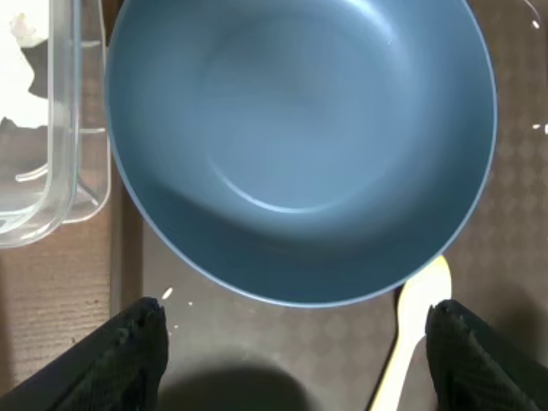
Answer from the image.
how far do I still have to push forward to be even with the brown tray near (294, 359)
I'd say 11.9 cm.
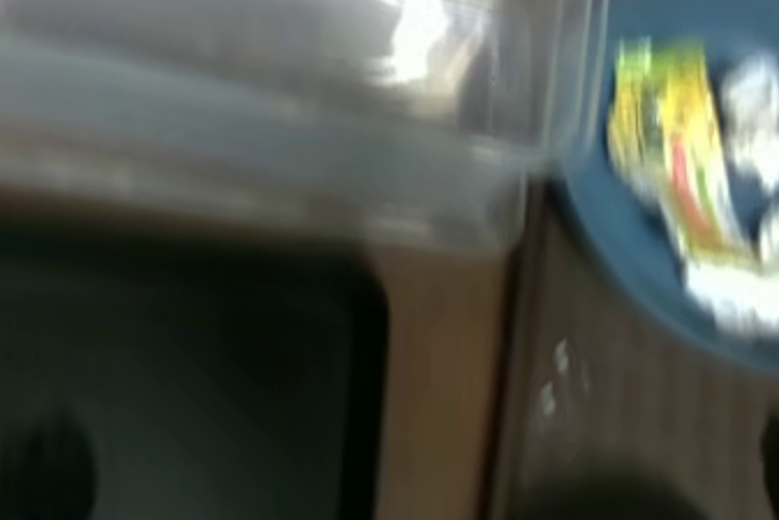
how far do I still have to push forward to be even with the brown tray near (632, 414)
I'd say 18.1 cm.
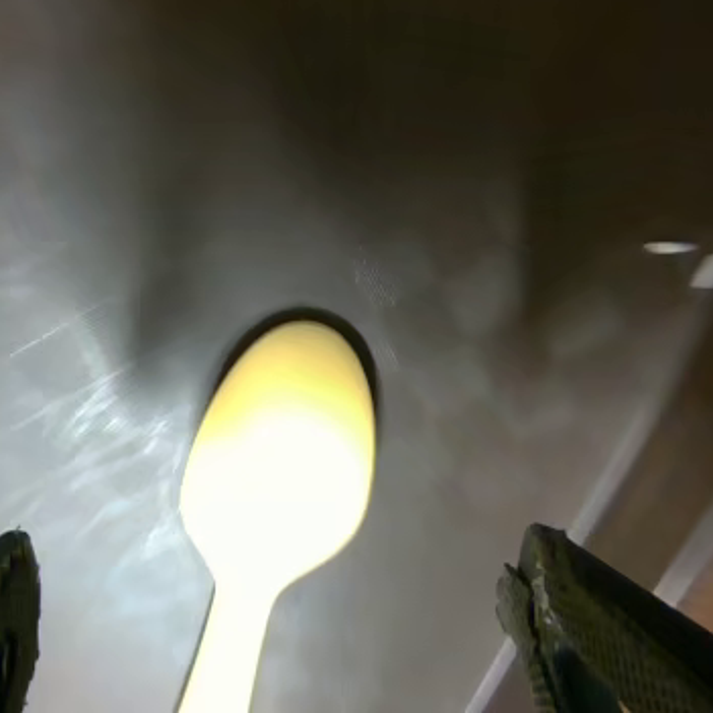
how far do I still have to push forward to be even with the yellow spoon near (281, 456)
I'd say 2.6 cm.
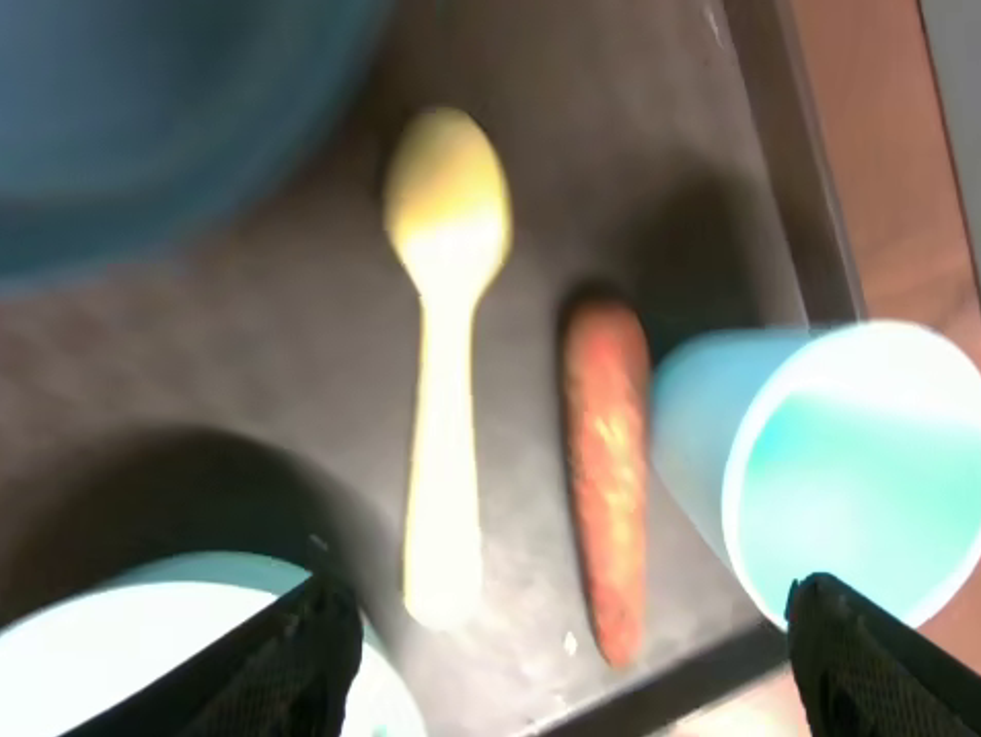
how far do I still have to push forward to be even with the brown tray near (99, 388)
I'd say 9.6 cm.
